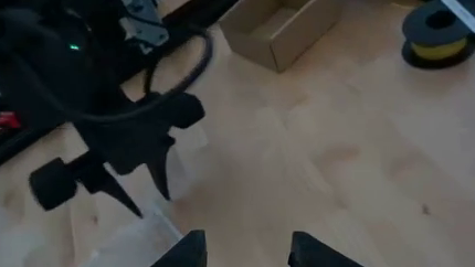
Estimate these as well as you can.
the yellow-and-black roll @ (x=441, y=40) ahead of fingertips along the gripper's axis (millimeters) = 275
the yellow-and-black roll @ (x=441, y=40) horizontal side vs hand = right
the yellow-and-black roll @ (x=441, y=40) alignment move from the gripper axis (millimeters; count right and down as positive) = [213, -68]
